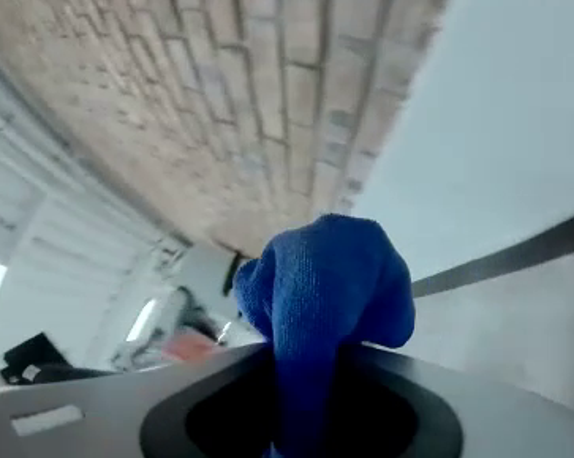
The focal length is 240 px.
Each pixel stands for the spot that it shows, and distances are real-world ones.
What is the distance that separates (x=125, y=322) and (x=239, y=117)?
3.86 meters

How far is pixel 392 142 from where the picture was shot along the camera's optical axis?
333 millimetres

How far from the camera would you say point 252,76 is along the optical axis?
0.34 m

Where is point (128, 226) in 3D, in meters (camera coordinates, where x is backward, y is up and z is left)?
(-2.527, 0.023, 1.818)

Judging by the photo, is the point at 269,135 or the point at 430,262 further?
the point at 430,262

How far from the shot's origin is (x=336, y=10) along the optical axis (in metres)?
0.20

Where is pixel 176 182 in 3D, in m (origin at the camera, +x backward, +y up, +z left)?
(-1.070, 0.215, 0.519)

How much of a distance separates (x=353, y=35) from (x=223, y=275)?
2.00 metres

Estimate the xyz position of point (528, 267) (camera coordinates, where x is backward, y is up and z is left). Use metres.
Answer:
(-0.313, -0.074, -0.441)

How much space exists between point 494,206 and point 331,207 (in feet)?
1.27

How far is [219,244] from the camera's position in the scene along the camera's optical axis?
214.8cm

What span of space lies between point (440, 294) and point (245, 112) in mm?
707

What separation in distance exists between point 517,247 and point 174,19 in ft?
2.23

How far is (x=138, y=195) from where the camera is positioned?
1.97m

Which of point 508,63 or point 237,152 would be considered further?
point 237,152

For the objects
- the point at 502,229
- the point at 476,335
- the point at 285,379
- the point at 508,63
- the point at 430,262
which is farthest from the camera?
the point at 430,262

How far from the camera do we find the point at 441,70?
0.20 m

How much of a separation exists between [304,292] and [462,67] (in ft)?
0.88

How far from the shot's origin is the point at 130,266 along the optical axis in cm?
320.2

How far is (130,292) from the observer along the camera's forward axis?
3.21m

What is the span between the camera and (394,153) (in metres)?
0.34

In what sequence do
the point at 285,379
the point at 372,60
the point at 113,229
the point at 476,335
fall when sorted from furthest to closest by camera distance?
the point at 113,229
the point at 476,335
the point at 372,60
the point at 285,379

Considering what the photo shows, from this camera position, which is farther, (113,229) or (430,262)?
(113,229)
